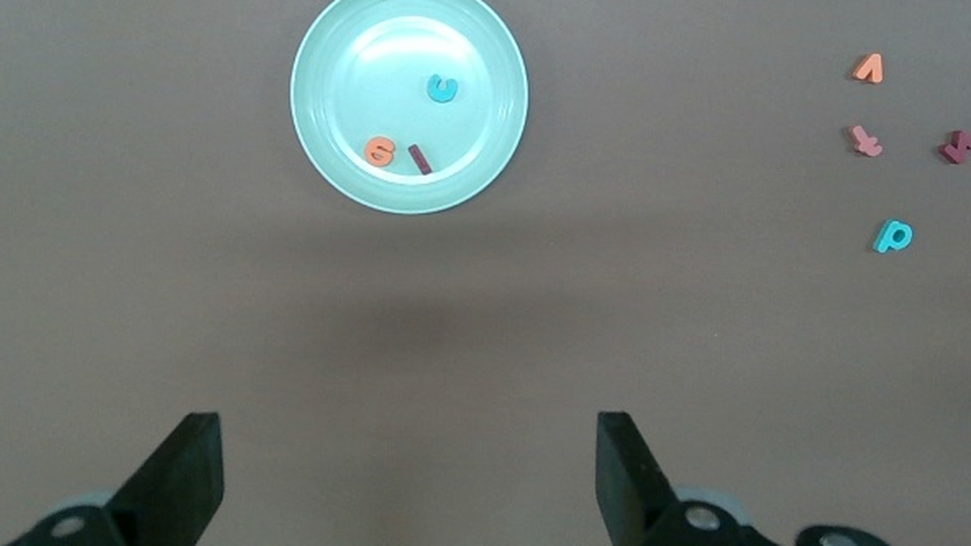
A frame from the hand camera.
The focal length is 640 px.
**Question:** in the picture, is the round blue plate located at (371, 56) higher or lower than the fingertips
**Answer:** Higher.

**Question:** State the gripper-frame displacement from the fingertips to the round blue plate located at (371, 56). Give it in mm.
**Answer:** Left 58 mm, up 139 mm, forward 391 mm.

